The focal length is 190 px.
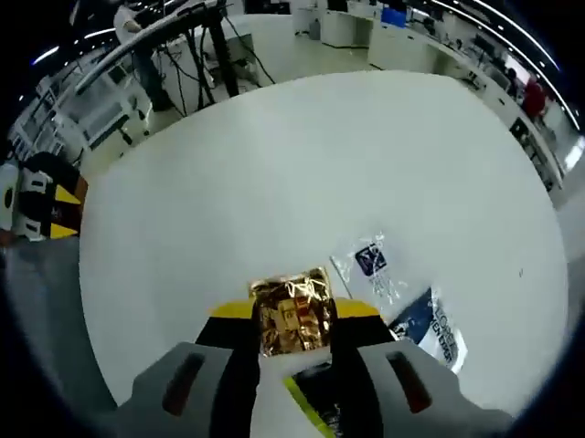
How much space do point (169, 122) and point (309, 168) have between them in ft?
6.376

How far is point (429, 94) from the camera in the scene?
11.57 inches

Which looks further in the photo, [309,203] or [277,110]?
[277,110]

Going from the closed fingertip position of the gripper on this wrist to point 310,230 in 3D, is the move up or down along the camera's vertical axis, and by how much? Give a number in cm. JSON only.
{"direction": "up", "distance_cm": 4.3}

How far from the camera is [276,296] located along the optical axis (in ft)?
0.469

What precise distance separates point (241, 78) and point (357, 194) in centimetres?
207.8

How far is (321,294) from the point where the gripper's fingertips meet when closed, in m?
0.019

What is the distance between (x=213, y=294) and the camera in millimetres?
143

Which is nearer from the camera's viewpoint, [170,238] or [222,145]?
[170,238]

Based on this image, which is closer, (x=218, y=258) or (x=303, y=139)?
(x=218, y=258)

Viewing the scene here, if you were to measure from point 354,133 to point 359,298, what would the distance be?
0.620 feet

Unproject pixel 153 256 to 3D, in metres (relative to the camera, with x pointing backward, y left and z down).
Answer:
(-0.156, 0.144, 0.042)

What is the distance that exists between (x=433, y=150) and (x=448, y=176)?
0.046 metres

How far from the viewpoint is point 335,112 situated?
0.239 meters

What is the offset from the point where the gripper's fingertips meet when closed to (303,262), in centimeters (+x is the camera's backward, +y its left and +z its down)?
(-2.7, 0.4, -1.7)

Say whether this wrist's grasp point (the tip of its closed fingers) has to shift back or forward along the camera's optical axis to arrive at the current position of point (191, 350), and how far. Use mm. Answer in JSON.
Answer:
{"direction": "back", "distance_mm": 75}

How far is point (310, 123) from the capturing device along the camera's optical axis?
22.7 centimetres

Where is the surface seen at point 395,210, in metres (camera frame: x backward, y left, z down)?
(-0.173, -0.100, -0.005)

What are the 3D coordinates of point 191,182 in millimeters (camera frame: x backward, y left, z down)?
(-193, 115, -38)

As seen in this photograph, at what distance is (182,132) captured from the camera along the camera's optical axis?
234mm

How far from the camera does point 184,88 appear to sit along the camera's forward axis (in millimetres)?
1138

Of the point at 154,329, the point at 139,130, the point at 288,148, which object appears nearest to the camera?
the point at 154,329

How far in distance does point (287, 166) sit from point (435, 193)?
174 mm

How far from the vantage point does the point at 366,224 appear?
16.7 centimetres

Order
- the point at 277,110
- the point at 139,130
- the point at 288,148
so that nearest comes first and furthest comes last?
1. the point at 288,148
2. the point at 277,110
3. the point at 139,130

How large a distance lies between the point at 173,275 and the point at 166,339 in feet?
0.216

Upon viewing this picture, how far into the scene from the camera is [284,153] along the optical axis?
0.205 metres
